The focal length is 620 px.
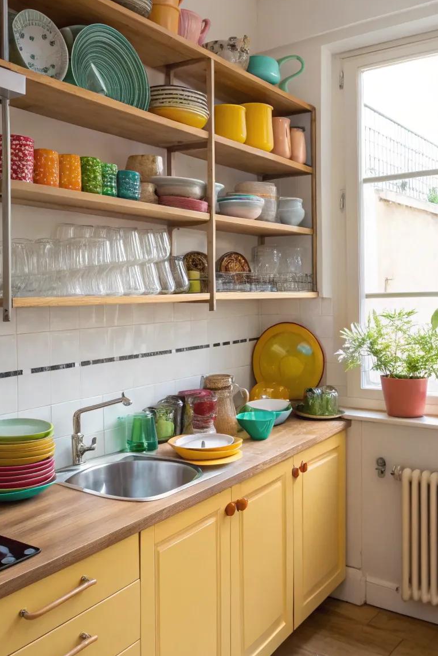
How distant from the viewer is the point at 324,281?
2960mm

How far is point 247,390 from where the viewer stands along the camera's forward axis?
9.89ft

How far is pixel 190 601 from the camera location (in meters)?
1.84

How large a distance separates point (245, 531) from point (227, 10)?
229 cm

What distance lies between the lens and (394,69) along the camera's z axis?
2870mm

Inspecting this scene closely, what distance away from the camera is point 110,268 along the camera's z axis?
1.96 metres

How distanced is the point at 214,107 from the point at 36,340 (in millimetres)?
1116

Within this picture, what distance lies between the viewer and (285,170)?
2913 millimetres

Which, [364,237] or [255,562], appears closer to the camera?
[255,562]

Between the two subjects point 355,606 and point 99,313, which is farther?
point 355,606

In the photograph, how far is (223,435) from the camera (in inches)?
91.3

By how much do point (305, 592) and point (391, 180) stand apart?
1.83 metres

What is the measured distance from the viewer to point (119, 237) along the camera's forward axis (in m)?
2.01

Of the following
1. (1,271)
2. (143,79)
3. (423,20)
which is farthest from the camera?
(423,20)

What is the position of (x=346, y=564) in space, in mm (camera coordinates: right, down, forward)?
(585, 1081, 2945)

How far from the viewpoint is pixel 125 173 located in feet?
6.49

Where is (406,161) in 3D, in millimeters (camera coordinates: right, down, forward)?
(866, -773, 2840)

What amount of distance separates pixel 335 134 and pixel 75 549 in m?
2.34

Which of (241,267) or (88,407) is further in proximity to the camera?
(241,267)

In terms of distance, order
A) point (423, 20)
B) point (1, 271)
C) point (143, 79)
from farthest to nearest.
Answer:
point (423, 20) → point (143, 79) → point (1, 271)

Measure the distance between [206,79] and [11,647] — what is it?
196 centimetres

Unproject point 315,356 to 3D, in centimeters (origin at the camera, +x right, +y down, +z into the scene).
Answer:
(46, 14, 302)

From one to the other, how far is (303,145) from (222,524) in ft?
5.72
